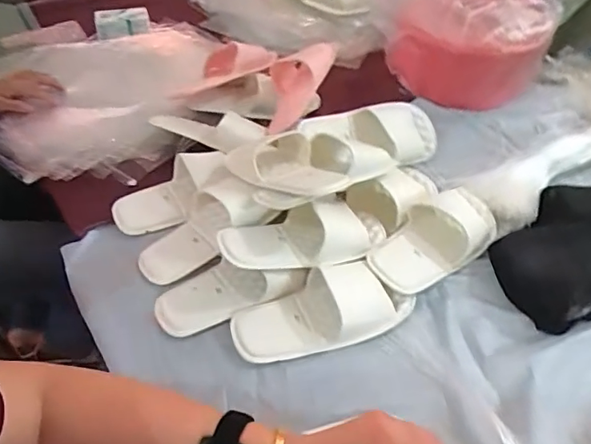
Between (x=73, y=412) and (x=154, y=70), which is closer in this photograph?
(x=73, y=412)

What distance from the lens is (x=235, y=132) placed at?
0.836 m

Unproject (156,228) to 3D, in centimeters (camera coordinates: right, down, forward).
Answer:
(-19.9, 1.0, 74.9)

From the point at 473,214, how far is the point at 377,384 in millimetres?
292

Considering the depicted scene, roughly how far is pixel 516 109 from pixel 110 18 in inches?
32.67

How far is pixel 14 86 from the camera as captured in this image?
93.4 cm

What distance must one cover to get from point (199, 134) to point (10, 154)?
0.304 m

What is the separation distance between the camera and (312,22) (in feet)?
3.878

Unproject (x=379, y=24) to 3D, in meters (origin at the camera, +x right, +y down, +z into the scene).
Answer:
(0.175, -0.416, 1.148)

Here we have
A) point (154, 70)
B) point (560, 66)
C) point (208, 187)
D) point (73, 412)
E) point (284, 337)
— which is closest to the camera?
point (73, 412)

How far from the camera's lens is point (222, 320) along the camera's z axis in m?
0.642

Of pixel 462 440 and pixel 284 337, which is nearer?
pixel 462 440

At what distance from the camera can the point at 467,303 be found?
2.221ft

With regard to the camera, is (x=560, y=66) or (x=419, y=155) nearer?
(x=419, y=155)

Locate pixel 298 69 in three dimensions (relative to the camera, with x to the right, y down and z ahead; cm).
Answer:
(0.4, -26.6, 93.8)

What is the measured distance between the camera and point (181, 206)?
2.528 feet

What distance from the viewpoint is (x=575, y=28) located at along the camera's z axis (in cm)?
148.5

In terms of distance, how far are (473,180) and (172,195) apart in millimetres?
465

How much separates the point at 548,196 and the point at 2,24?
3.787ft

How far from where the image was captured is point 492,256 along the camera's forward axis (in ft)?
2.412

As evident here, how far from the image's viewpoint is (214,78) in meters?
0.952

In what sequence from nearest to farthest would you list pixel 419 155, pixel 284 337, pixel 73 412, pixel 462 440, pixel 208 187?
pixel 73 412, pixel 462 440, pixel 284 337, pixel 208 187, pixel 419 155

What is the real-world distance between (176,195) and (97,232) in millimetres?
126
